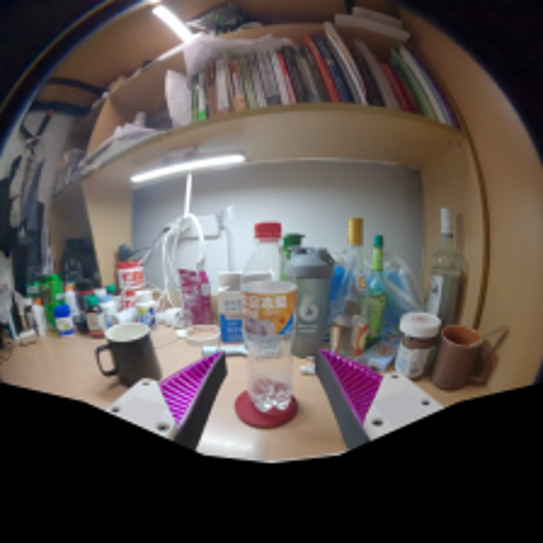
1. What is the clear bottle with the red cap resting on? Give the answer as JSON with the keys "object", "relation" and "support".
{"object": "clear bottle with red cap", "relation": "on", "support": "round red coaster"}
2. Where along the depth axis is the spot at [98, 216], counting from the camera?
0.499m.
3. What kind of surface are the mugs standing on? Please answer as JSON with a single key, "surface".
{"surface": "light wooden desk"}
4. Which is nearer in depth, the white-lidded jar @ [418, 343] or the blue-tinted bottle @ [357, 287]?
The white-lidded jar.
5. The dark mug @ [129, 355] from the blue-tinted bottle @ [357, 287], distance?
0.412m.
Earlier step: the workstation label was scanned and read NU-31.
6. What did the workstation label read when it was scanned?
It read NU-31.
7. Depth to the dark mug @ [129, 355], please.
0.255m.
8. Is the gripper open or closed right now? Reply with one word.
Open
